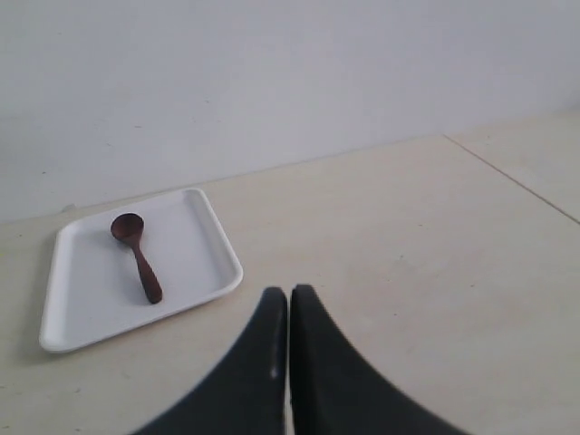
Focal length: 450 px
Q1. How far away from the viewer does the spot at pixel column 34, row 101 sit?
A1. The camera sees the spot at pixel column 34, row 101 at a depth of 59.1 cm.

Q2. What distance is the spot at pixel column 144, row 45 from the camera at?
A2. Seen from the camera, the spot at pixel column 144, row 45 lies at a depth of 58.4 cm.

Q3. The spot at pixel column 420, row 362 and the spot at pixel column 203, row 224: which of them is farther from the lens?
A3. For the spot at pixel column 420, row 362 versus the spot at pixel column 203, row 224, the deeper object is the spot at pixel column 203, row 224.

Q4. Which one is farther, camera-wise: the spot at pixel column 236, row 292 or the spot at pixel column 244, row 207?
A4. Of the spot at pixel column 236, row 292 and the spot at pixel column 244, row 207, the one farther from the camera is the spot at pixel column 244, row 207.

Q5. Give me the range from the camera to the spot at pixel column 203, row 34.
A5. The spot at pixel column 203, row 34 is at a depth of 59.0 cm.

